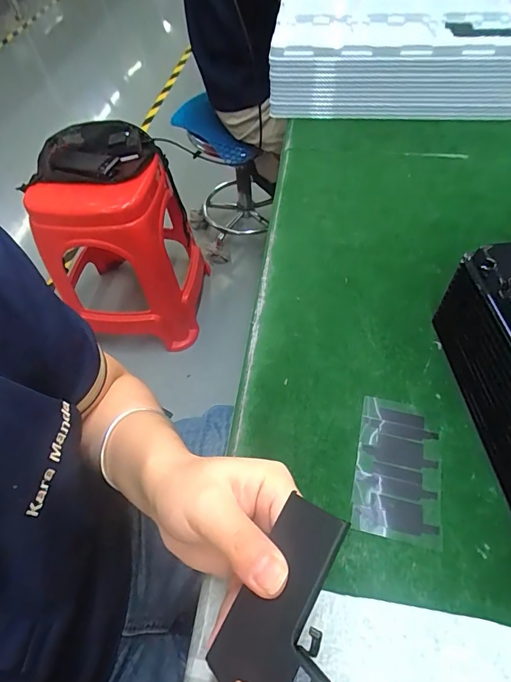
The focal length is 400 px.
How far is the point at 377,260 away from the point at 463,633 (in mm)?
292

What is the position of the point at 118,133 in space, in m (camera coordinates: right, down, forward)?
(-0.333, -0.505, 0.969)

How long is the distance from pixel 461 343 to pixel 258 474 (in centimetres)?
18.9

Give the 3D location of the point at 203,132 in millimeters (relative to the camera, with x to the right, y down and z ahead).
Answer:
(-144, -583, 1116)

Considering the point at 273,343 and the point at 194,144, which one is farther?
the point at 194,144

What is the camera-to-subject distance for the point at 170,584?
0.438 m

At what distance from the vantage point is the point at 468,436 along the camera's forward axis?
281 millimetres

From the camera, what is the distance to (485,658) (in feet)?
0.698

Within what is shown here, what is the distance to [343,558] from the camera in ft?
0.797

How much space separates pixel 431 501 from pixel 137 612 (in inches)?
12.47

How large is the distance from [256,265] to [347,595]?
4.502ft

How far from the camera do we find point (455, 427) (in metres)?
0.286

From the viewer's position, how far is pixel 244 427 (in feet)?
0.966

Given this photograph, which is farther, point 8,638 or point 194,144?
point 194,144

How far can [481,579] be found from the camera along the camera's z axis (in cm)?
23.3

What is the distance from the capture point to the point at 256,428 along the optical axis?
295 mm

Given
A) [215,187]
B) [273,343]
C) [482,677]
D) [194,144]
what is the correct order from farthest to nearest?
[215,187] > [194,144] > [273,343] > [482,677]

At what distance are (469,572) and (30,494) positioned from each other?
265 millimetres

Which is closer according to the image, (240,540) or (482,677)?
(240,540)

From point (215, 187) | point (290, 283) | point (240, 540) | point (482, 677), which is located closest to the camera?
point (240, 540)

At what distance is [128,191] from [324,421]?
2.729 feet

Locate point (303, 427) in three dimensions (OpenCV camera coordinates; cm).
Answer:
(3.5, 6.4, 29.2)

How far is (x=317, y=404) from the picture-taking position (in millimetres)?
301
